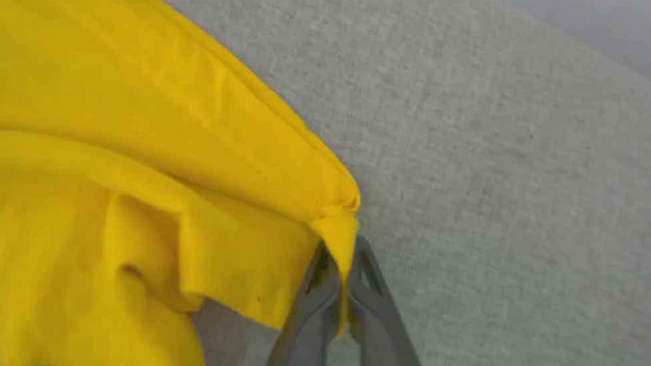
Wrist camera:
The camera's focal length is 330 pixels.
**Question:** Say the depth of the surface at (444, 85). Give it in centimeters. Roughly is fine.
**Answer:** 11 cm

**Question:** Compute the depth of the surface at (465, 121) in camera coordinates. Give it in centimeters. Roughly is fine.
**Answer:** 11 cm

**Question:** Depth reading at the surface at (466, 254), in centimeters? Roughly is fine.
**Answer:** 10 cm

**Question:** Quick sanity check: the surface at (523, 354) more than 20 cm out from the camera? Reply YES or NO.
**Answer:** NO

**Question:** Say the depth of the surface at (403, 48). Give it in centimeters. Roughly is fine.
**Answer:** 11 cm

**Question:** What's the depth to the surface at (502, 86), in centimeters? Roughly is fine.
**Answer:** 12 cm

